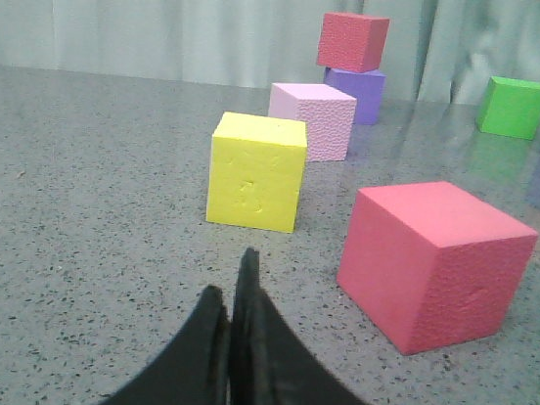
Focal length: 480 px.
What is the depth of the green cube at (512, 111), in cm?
58.1
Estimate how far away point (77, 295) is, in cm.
24.3
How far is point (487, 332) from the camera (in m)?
0.243
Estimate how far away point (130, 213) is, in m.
0.328
